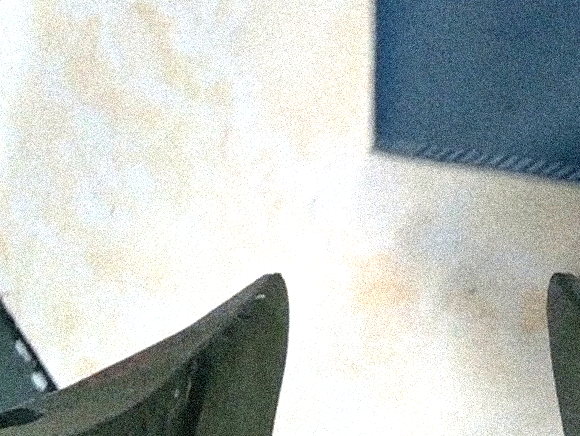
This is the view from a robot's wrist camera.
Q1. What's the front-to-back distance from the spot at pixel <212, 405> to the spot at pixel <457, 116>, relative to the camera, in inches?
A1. 1.4 in

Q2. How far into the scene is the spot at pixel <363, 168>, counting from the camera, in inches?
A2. 7.0 in

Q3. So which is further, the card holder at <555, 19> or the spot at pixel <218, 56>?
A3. the spot at pixel <218, 56>

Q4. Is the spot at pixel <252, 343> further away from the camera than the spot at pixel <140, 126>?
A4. no

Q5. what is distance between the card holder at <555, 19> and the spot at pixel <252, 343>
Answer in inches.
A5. 3.1 in

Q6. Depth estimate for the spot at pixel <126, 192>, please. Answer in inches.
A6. 10.2 in

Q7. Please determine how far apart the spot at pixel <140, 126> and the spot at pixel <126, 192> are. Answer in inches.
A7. 1.1 in

